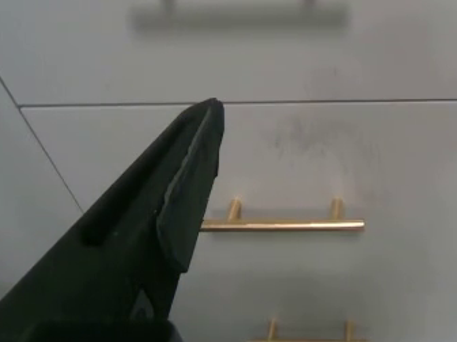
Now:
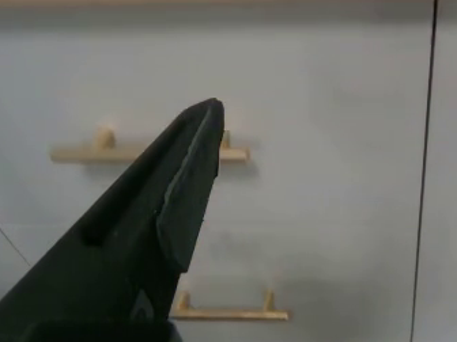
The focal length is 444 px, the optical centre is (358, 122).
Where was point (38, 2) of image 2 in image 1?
out of view
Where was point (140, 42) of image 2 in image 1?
out of view
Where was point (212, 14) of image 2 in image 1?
out of view
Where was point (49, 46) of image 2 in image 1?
out of view
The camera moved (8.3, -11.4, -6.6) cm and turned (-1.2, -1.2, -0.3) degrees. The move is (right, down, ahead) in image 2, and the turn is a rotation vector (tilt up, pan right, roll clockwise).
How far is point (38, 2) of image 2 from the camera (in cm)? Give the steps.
Same point in image 1: out of view, so can't triangulate
Depth: about 27.6 cm
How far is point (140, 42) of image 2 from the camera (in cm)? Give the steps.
Same point in image 1: out of view, so can't triangulate
Depth: about 30.4 cm
